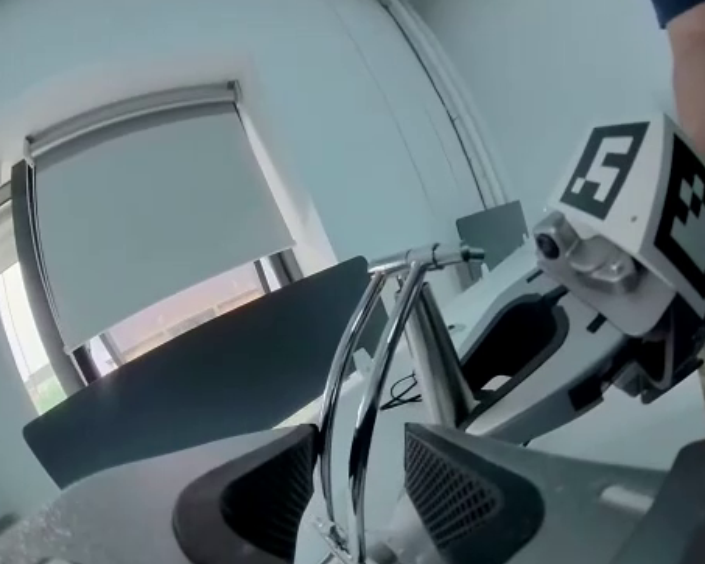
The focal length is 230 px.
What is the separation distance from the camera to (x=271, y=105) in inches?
23.72

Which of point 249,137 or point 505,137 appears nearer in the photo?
point 249,137

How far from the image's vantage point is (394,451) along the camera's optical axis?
0.841ft

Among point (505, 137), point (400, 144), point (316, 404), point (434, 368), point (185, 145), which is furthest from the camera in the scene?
point (505, 137)

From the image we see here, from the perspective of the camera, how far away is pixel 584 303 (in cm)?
9.0

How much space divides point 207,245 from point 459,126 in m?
1.388

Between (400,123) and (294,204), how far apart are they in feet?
2.047

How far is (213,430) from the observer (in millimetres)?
337

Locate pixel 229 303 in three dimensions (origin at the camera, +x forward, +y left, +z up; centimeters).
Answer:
(93.2, 51.7, -7.9)

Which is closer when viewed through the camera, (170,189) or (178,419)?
(178,419)

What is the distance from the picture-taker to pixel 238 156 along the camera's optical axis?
0.696m

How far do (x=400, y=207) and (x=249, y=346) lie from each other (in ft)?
2.115

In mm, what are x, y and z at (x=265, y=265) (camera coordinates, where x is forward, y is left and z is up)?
(959, 362, 72)

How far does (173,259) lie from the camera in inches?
22.22

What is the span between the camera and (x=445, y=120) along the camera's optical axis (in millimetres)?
1129

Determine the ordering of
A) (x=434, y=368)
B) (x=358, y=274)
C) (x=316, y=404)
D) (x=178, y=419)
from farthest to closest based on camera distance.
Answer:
(x=358, y=274)
(x=316, y=404)
(x=178, y=419)
(x=434, y=368)

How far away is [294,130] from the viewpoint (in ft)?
2.054

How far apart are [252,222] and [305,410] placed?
560 mm

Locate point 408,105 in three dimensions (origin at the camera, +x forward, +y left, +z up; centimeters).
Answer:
(97.0, -24.6, 83.8)

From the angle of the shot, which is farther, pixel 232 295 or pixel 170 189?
pixel 232 295

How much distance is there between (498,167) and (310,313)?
1.370m

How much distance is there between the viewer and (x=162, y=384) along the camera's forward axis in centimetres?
31.0

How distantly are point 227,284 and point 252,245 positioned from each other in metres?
0.346
